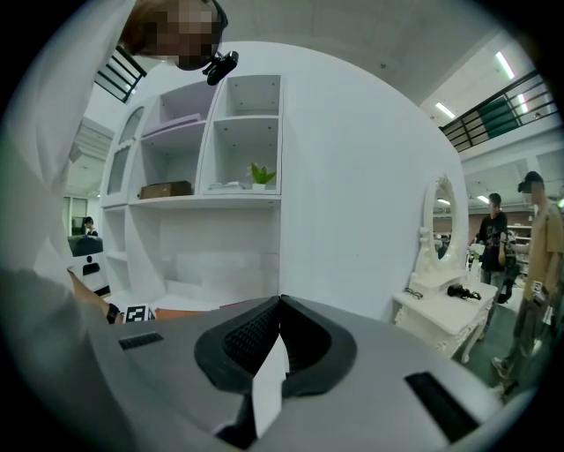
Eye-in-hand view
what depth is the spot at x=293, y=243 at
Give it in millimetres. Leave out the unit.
646
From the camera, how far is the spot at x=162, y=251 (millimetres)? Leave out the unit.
621
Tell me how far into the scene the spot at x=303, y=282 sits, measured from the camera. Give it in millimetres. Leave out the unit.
650
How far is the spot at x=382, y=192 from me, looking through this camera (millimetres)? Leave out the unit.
644
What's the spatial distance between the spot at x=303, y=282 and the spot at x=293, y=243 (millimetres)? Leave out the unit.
216
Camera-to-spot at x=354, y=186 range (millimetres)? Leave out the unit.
644
